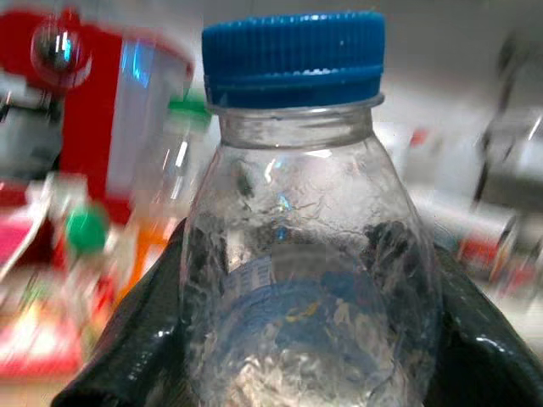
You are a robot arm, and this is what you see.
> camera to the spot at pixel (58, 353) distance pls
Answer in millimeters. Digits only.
196
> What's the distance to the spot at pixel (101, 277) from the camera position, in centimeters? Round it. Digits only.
22
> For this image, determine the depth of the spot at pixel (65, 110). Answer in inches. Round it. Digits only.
18
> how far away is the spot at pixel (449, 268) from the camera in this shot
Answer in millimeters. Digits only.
71
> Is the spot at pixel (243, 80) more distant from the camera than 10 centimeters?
nope
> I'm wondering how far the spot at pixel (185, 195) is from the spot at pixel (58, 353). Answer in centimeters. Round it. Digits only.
12
